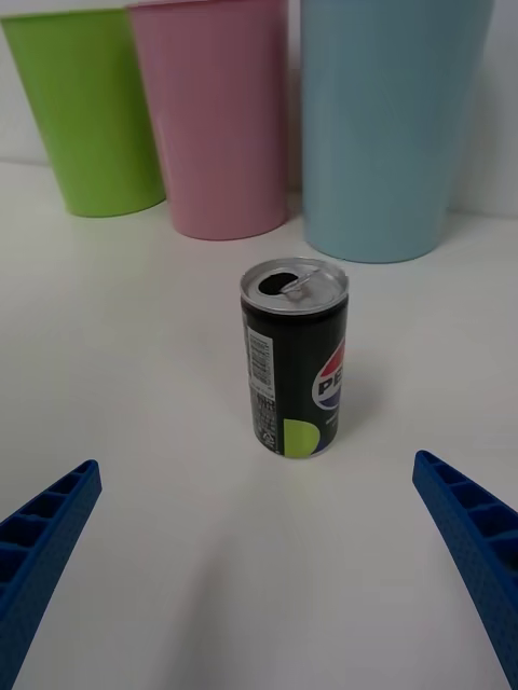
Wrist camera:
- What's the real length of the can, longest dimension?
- Around 4.4 inches, longest side.
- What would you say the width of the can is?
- I'd estimate 1.9 inches.
